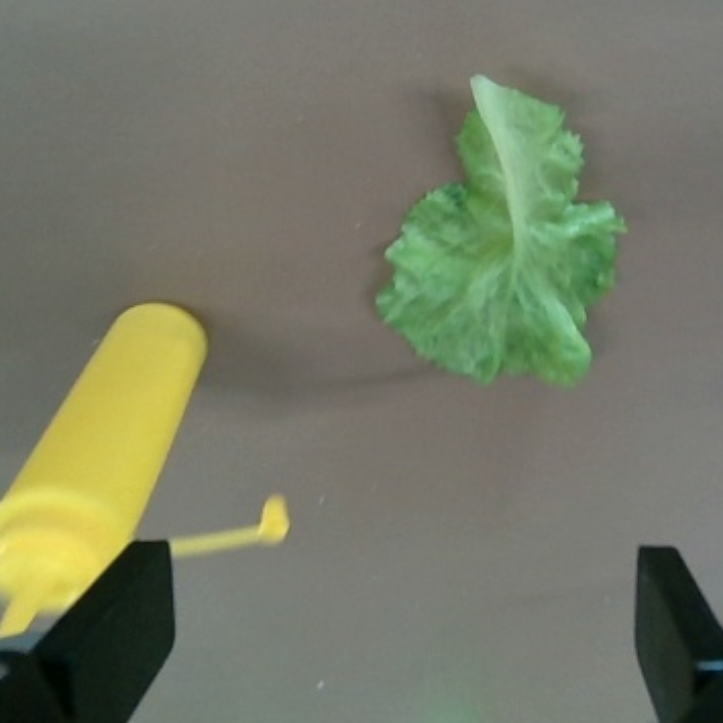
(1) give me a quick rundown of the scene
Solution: A green ruffled lettuce leaf lies at the upper right of a plain grey-brown surface, and a yellow squeeze bottle with a tethered cap is at the lower left. Two black gripper fingers show at the bottom left and right edges. A few tiny pale specks are scattered on the surface.
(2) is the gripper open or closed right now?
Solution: It's open, with a wide gap between the two black fingers.
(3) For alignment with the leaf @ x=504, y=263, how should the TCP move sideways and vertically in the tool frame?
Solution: 1.3 inches right and 1.6 inches up
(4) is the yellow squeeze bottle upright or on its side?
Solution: It's lying on its side.
